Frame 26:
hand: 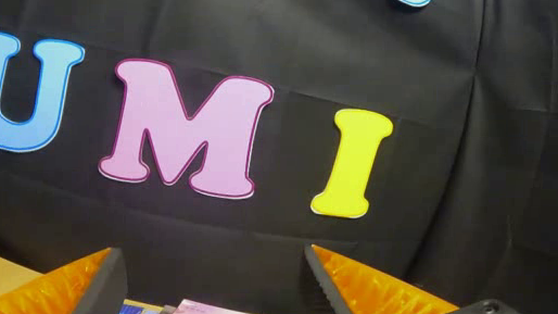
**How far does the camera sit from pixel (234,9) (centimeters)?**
about 71.2 cm

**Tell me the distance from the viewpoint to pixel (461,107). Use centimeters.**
about 86.1 cm

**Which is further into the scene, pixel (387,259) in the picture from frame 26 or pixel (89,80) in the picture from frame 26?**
pixel (387,259) in the picture from frame 26

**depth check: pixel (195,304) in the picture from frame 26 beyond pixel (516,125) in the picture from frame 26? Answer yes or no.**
no

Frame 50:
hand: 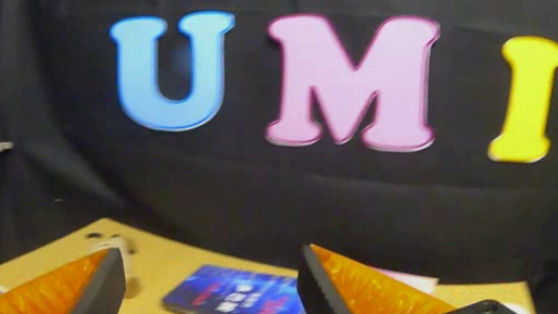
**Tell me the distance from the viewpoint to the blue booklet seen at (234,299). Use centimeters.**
about 60.1 cm

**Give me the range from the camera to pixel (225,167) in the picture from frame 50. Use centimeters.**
about 83.7 cm

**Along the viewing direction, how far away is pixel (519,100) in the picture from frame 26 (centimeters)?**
about 77.5 cm

